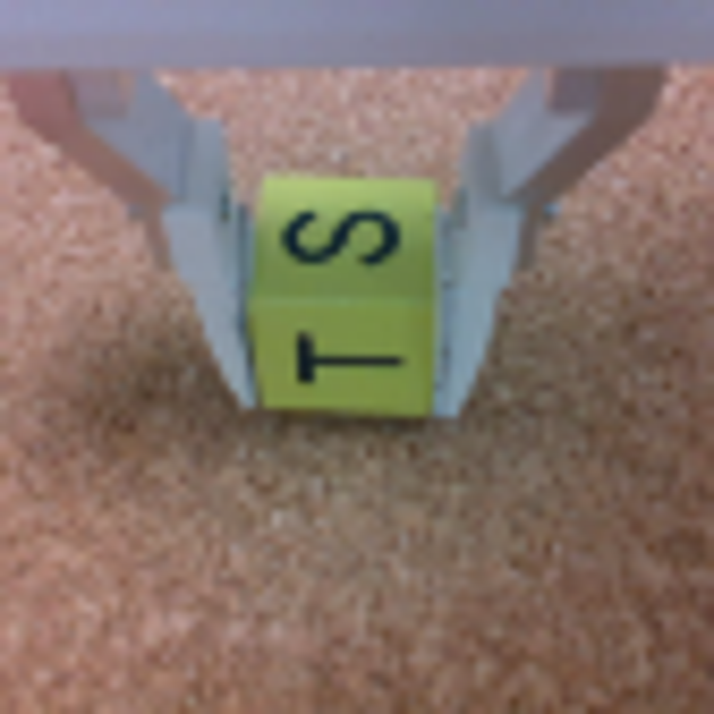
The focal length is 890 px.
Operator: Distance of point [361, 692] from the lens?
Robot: Roughly 15.5 centimetres.
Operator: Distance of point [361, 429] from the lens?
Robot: Roughly 18.8 centimetres.
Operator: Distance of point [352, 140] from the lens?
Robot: Roughly 24.8 centimetres.
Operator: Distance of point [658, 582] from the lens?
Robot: Roughly 16.5 centimetres.
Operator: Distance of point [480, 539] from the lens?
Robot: Roughly 17.2 centimetres.
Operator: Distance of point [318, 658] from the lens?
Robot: Roughly 15.9 centimetres.
